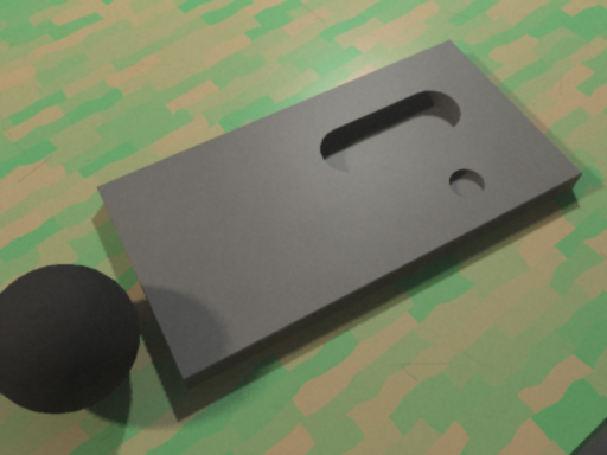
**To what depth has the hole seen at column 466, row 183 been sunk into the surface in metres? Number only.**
0.004

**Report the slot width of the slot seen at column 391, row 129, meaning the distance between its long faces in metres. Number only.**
0.029

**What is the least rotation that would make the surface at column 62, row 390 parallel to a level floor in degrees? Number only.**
65

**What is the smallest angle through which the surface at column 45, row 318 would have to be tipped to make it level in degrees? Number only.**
10

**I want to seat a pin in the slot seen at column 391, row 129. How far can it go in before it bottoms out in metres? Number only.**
0.011

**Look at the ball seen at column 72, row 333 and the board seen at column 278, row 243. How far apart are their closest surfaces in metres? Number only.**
0.008

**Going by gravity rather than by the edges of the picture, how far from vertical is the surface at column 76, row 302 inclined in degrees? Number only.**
63

